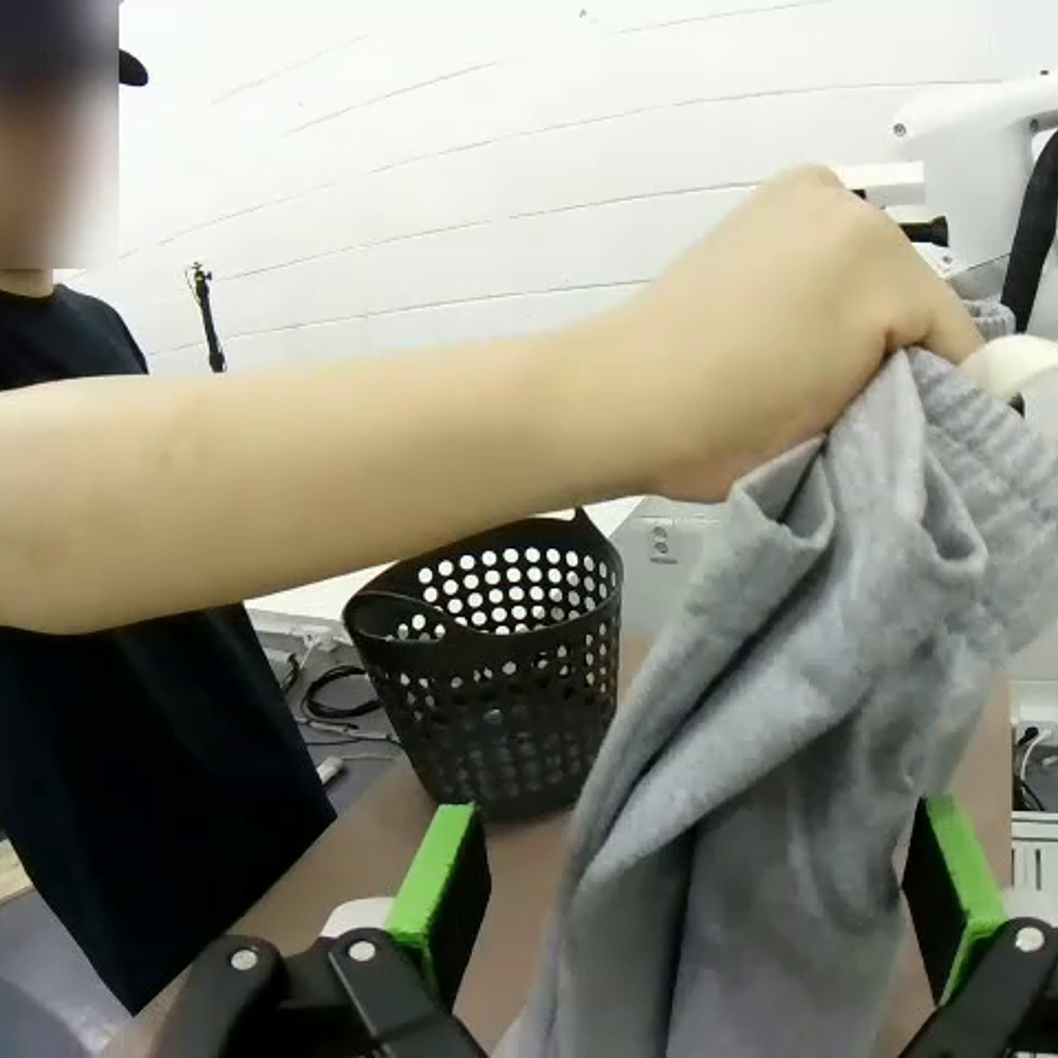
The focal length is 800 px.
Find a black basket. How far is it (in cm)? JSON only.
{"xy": [486, 638], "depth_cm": 57.1}
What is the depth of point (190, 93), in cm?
201.4
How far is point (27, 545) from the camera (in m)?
0.224
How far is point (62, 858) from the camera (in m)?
0.493
